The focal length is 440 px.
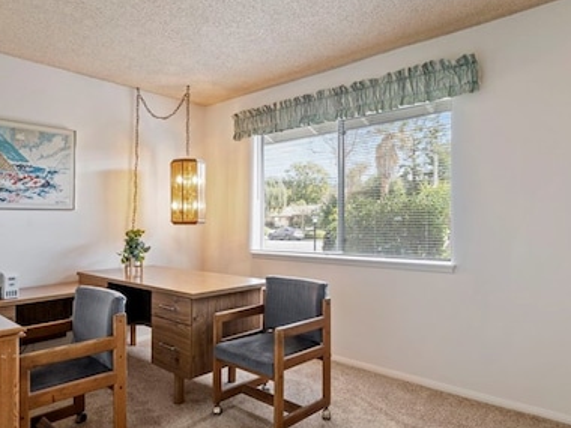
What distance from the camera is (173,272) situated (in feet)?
11.6

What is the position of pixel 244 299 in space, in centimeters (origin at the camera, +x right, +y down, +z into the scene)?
(-29, 58, 288)

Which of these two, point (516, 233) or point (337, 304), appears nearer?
point (516, 233)

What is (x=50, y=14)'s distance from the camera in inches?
102

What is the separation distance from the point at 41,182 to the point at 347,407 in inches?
111

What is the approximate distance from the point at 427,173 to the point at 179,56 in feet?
6.68

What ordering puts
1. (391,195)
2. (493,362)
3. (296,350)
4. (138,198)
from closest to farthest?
(296,350) → (493,362) → (391,195) → (138,198)

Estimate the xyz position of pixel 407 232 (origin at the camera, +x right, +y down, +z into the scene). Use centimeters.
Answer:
(89, 14, 334)

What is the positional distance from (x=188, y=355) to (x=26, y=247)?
1732 mm

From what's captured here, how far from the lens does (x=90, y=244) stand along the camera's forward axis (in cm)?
367

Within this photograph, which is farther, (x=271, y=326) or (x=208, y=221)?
(x=208, y=221)

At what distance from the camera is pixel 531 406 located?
9.04ft

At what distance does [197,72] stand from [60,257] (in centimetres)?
194

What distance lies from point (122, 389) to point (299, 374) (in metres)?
1.54

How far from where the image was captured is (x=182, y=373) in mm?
2568

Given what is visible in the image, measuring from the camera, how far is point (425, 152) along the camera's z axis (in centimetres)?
330

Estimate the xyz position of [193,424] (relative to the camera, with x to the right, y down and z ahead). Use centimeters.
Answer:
(-53, 120, 238)

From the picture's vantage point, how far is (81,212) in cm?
362

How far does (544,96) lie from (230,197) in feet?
8.84

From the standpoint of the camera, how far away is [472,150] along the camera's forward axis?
306cm

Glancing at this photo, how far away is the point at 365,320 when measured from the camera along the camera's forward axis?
11.4 ft

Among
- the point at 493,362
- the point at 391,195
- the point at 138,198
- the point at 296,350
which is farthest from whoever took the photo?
the point at 138,198

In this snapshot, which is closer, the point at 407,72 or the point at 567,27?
the point at 567,27
